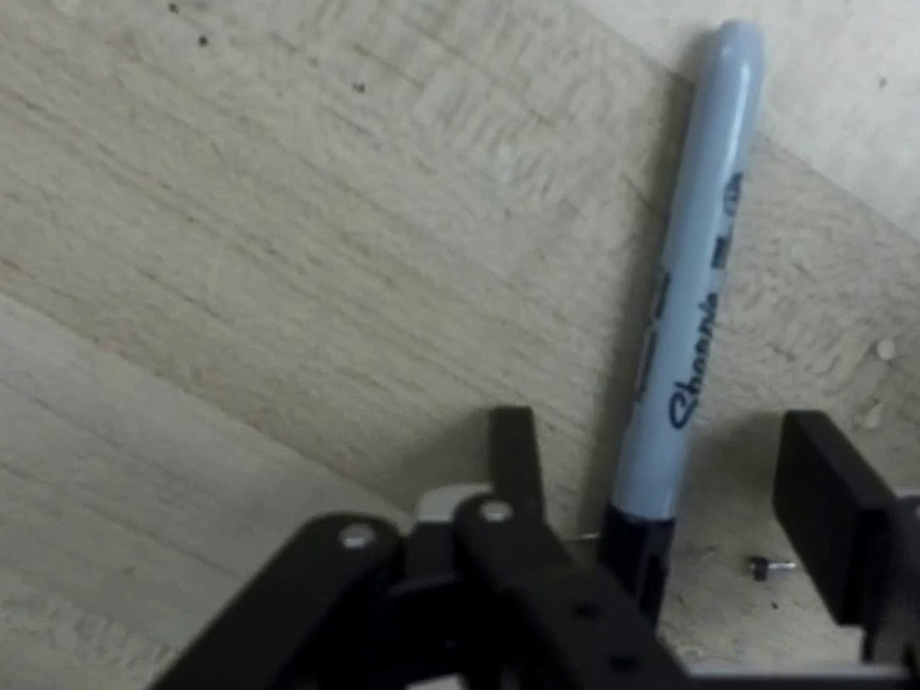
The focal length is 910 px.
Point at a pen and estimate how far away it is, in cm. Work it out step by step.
Position in the image: (639, 516)
Opposite edges: (652, 311), (714, 323)
Size in pixels = sqrt((714 - 652)^2 + (323 - 311)^2) = 63 px
True size ≈ 1.1 cm
Distance = focal length * true size / size in pixels = 910 * 1.1 / 63 = 15.9 cm
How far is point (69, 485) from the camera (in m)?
0.165
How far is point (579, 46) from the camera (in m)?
0.157
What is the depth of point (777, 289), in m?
0.169
